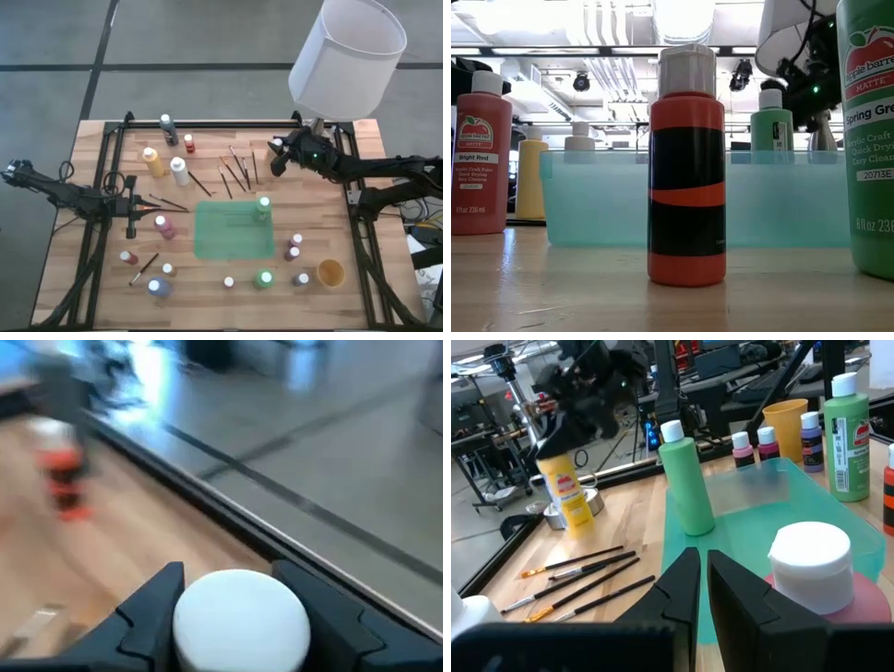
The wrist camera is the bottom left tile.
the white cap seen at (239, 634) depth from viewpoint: 7.2 centimeters
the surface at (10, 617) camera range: 28.9 centimeters
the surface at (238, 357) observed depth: 364.3 centimeters
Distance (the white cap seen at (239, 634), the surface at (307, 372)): 360.2 centimeters
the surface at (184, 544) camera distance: 36.6 centimeters
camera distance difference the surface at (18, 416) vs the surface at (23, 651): 31.8 centimeters
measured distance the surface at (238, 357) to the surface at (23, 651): 370.8 centimeters
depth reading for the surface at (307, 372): 339.6 centimeters
